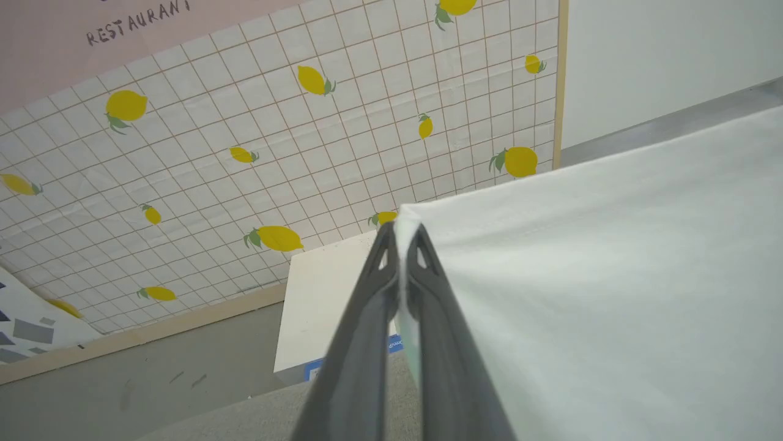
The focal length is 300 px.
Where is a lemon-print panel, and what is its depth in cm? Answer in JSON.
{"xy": [275, 154], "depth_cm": 59.0}
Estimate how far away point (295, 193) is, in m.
0.645
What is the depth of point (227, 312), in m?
0.808
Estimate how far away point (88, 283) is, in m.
0.678
